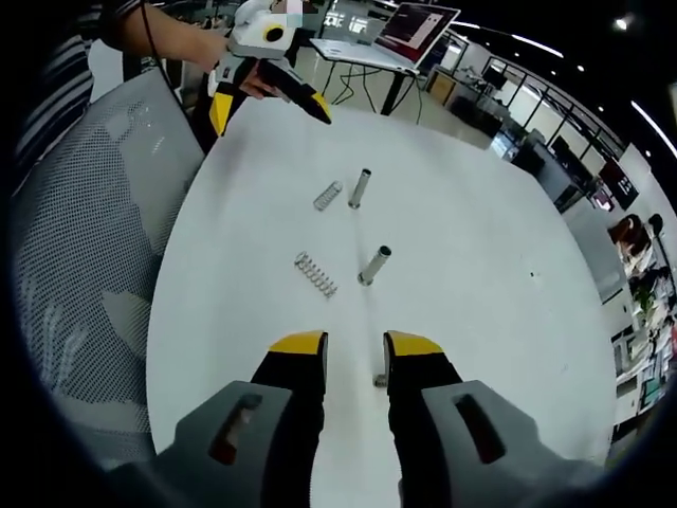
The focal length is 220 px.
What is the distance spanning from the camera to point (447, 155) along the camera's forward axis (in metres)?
0.56

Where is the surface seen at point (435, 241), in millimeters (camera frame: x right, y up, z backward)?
(133, 6, -326)

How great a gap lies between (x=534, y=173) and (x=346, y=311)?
154.96 inches

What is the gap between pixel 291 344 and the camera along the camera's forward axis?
9.0 centimetres

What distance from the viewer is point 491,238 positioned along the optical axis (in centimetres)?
39.2

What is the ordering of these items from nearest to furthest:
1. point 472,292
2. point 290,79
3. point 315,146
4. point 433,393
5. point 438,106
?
point 433,393, point 290,79, point 472,292, point 315,146, point 438,106

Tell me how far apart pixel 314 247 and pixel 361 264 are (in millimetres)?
57

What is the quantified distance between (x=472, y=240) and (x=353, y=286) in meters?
0.26

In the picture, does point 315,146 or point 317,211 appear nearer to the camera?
point 317,211

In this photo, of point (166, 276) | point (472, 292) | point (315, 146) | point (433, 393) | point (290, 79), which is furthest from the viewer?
point (315, 146)

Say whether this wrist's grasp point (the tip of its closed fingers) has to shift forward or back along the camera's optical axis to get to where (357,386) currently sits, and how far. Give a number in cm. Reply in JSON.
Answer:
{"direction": "forward", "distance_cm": 4.9}

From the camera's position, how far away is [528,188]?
27.93 inches

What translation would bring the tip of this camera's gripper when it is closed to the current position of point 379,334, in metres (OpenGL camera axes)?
(0.027, -0.029, -0.087)

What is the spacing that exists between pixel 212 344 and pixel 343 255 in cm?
17.2

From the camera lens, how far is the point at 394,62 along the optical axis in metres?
0.47

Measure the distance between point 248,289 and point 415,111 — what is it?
10.753 ft

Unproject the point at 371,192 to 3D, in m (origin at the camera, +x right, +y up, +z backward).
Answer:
(0.038, 0.086, -0.353)

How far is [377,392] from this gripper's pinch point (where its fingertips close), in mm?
92

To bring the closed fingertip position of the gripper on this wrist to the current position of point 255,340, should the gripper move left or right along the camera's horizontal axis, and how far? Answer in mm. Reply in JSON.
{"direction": "left", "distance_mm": 87}

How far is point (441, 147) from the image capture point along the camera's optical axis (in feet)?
1.91

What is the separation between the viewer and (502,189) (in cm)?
58.1

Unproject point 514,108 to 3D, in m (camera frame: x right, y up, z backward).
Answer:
(3.485, 2.869, -3.038)

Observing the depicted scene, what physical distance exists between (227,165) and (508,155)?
412.5 cm

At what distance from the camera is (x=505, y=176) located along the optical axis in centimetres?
65.8

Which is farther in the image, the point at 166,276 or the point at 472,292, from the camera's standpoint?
the point at 472,292

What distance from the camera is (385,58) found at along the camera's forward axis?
486mm

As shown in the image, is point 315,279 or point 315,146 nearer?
point 315,279
